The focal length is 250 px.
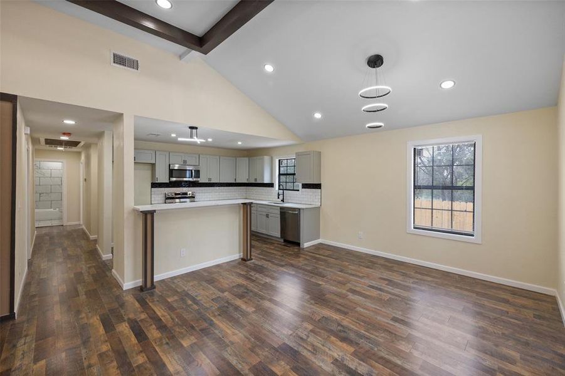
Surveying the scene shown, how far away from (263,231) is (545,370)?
520 centimetres

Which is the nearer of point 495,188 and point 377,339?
point 377,339

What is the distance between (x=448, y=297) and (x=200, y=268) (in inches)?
142

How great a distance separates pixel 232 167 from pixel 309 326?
570cm

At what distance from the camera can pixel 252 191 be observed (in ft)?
26.2

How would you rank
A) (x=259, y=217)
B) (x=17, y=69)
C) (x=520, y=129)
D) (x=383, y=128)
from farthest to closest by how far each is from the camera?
(x=259, y=217)
(x=383, y=128)
(x=520, y=129)
(x=17, y=69)

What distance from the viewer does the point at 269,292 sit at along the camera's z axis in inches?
131

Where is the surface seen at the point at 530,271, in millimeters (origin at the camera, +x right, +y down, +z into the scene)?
(3400, 1138, 3459)

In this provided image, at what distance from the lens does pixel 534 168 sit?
11.2 ft

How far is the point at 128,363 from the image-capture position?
6.70ft

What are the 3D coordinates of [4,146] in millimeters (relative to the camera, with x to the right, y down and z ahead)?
(-2841, -419, 2578)

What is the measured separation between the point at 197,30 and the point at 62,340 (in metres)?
3.67

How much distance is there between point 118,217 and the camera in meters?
3.64

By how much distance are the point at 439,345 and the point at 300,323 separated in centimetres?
129

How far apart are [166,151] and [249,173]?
7.65 ft

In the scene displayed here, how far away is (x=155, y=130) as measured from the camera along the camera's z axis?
4.57 metres

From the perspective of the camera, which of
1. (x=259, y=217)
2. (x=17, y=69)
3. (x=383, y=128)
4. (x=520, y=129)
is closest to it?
(x=17, y=69)

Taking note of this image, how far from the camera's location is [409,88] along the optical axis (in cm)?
353

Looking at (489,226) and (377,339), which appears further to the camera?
(489,226)

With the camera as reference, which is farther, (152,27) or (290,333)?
(152,27)

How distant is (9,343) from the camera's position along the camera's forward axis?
89.1 inches

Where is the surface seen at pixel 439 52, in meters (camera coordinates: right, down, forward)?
(1.79, -1.54, 2.88)

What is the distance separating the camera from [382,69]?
328 centimetres
